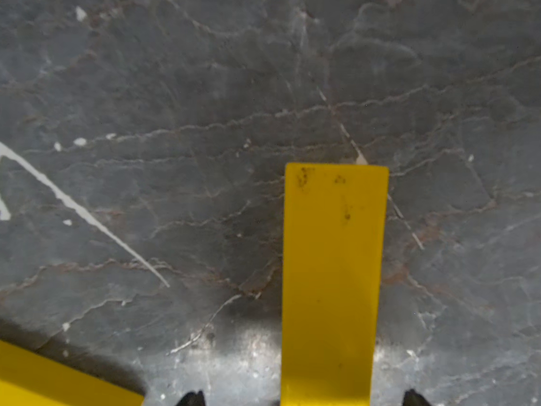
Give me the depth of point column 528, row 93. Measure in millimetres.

94 millimetres.

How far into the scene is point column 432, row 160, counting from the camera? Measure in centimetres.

10.0 centimetres.

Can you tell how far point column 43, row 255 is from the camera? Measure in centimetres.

11.6 centimetres.

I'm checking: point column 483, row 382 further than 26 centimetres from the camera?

No.

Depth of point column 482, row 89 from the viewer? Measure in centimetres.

9.5 centimetres.

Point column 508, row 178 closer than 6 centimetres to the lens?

No.

